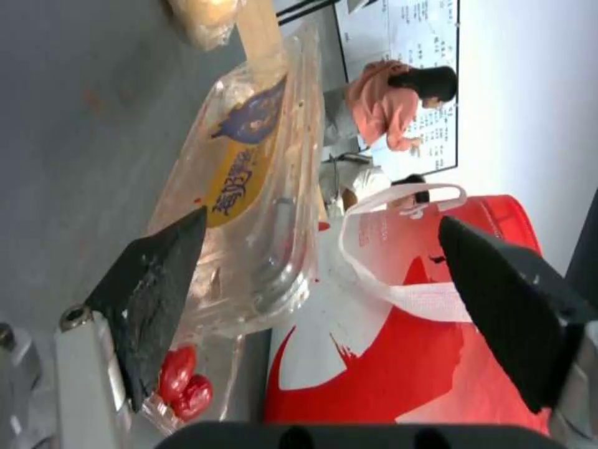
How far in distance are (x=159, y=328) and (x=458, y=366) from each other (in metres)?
0.239

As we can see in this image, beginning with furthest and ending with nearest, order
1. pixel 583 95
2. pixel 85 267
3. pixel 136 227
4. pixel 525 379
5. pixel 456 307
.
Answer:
pixel 583 95 → pixel 456 307 → pixel 136 227 → pixel 85 267 → pixel 525 379

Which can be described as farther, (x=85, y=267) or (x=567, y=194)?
(x=567, y=194)

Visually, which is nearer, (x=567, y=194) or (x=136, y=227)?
(x=136, y=227)

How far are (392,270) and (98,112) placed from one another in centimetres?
25.6

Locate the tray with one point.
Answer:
[250,188]

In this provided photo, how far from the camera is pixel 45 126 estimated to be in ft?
0.484

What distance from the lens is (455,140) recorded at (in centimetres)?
279.5

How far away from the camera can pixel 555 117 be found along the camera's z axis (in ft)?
8.192

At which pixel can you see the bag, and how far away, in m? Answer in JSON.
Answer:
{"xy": [405, 348], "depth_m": 0.262}

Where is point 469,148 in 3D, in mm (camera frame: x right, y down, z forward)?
(1577, -525, 2771)

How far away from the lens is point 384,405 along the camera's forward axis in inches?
10.06

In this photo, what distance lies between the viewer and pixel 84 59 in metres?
0.173

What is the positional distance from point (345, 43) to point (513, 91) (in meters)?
1.464

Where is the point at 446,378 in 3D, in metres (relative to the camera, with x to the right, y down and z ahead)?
(0.121, 0.094, 0.245)

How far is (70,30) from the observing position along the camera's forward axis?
16.7 cm

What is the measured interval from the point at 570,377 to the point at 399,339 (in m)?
0.202

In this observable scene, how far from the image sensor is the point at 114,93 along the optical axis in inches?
7.51

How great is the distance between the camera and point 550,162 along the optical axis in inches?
105.48
